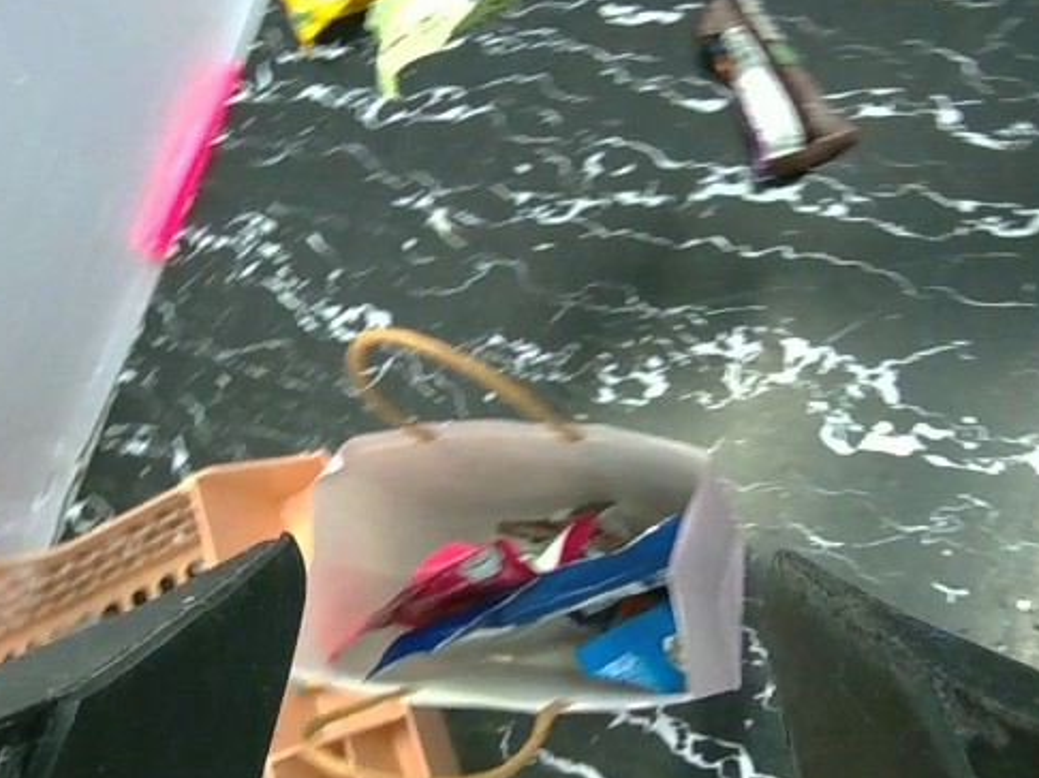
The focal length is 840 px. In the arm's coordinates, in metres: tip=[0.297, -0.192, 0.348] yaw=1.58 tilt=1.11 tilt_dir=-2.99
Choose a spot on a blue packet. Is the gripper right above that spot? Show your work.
Blue packet: at (576, 597)
Spot straight below the gripper: (673, 618)
Error right in the picture: about -0.030 m
Error up in the picture: about 0.006 m
Picture right, in the arm's axes = (cos(yaw), sin(yaw)) = (cos(1.58), sin(1.58)) = (-0.009, 1.000)
Picture up, in the arm's axes = (-sin(yaw), cos(yaw)) = (-1.000, -0.009)
Move = error right * picture right + error up * picture up = -0.030 * (-0.009, 1.000) + 0.006 * (-1.000, -0.009) = (-0.006, -0.030) m
Target = tip + move = (0.297, -0.192) + (-0.006, -0.030) = (0.291, -0.222) m
Length of the move = sqrt((-0.006)^2 + (-0.030)^2) = 0.031 m
Lined up (within 0.02 m)? 0.031 >= 0.02, so no
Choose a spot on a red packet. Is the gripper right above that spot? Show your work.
Red packet: at (452, 576)
Spot straight below the gripper: (673, 618)
Error right in the picture: about -0.073 m
Error up in the picture: about 0.013 m
Picture right, in the arm's axes = (cos(yaw), sin(yaw)) = (cos(1.58), sin(1.58)) = (-0.009, 1.000)
Picture up, in the arm's axes = (-sin(yaw), cos(yaw)) = (-1.000, -0.009)
Move = error right * picture right + error up * picture up = -0.073 * (-0.009, 1.000) + 0.013 * (-1.000, -0.009) = (-0.012, -0.073) m
Target = tip + move = (0.297, -0.192) + (-0.012, -0.073) = (0.285, -0.265) m
Length of the move = sqrt((-0.012)^2 + (-0.073)^2) = 0.074 m
Lined up (within 0.02 m)? 0.074 >= 0.02, so no
